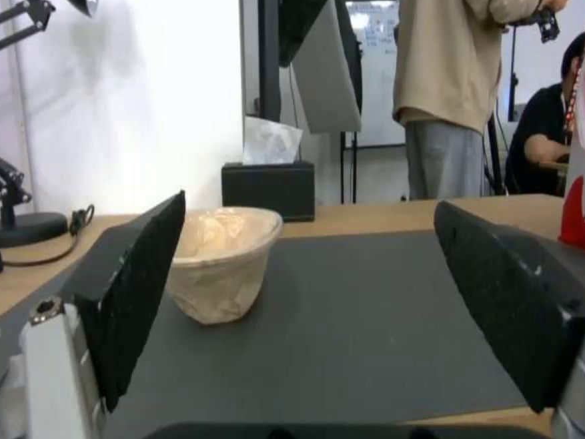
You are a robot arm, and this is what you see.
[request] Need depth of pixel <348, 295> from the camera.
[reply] 0.405 m
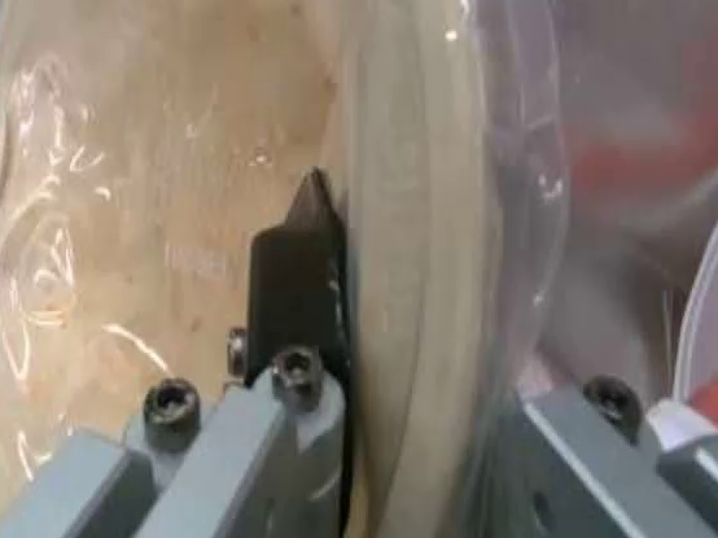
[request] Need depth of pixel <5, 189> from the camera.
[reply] 0.190 m
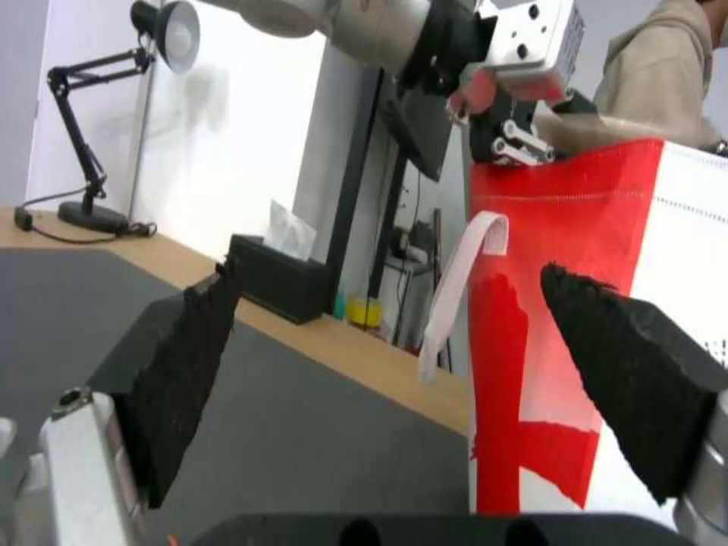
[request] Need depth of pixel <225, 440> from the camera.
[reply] 0.402 m
